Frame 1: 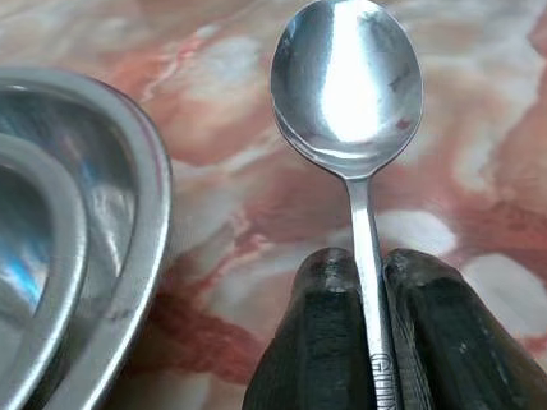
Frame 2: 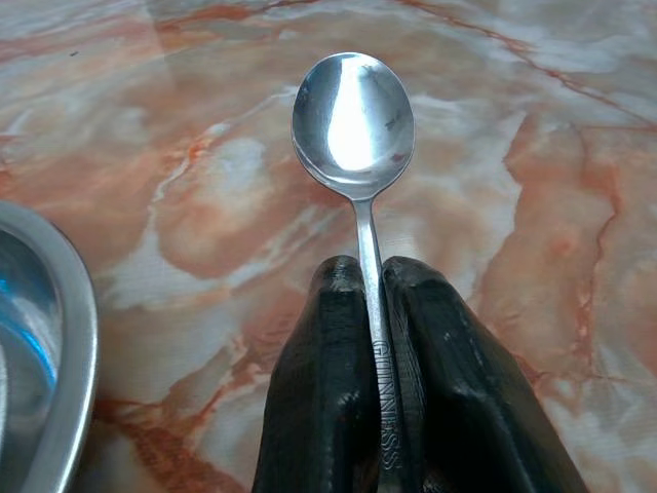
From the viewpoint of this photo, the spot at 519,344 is 13.7 centimeters away.
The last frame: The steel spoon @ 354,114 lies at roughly 14.2 centimeters from the camera.
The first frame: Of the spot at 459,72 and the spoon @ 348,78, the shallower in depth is the spoon @ 348,78.
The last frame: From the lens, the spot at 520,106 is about 24.2 centimeters away.
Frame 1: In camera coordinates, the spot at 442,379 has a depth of 6.1 centimeters.
